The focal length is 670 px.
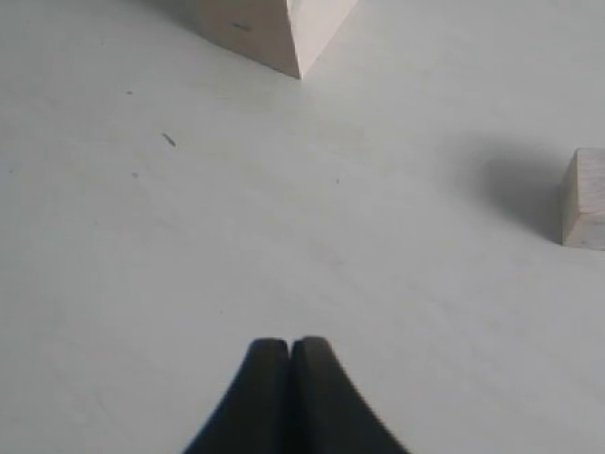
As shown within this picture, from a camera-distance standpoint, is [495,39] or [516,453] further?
[495,39]

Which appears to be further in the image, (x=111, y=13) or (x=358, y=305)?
(x=111, y=13)

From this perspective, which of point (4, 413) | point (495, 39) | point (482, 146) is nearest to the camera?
point (4, 413)

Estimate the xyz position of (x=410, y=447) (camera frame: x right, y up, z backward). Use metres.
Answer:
(0.053, -0.109, -0.342)

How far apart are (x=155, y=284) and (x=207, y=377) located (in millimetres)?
65

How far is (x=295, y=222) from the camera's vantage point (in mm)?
403

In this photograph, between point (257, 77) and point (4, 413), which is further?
point (257, 77)

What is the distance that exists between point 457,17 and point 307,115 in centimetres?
12.2

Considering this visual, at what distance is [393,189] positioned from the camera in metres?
0.40

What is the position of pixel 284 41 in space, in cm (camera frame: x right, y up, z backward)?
(-1.1, 11.6, -41.8)

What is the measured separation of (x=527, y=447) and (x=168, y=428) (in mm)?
181

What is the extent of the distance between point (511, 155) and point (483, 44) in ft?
0.28

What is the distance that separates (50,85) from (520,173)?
0.32 meters

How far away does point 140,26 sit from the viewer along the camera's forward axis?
486 mm

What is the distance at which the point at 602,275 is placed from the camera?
0.37 metres

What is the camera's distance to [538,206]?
38.8 centimetres

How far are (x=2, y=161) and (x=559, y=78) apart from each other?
0.36m

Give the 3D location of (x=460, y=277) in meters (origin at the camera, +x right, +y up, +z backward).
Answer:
(0.086, -0.028, -0.376)

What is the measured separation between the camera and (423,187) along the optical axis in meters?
0.40

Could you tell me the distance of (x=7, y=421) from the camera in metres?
0.37

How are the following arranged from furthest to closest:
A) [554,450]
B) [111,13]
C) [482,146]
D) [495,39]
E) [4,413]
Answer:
[111,13] → [495,39] → [482,146] → [4,413] → [554,450]

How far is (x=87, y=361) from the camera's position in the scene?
382mm

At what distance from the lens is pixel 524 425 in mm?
340
